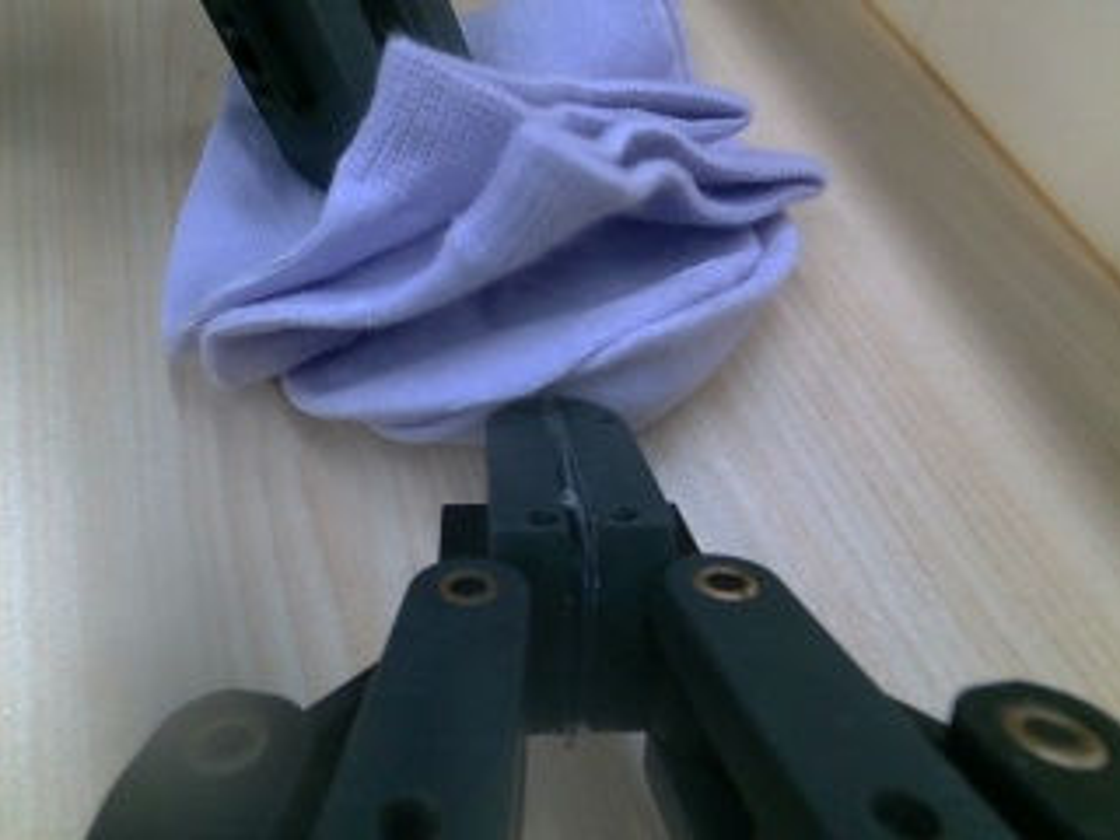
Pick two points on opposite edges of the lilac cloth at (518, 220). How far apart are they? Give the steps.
Physical span ≈ 8.6 cm
Edge pixels: (180, 220), (785, 220)
Apparent span = 785 − 180 = 605 px
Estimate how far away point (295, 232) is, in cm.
10.8
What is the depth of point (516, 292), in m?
0.100
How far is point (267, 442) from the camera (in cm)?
12.2
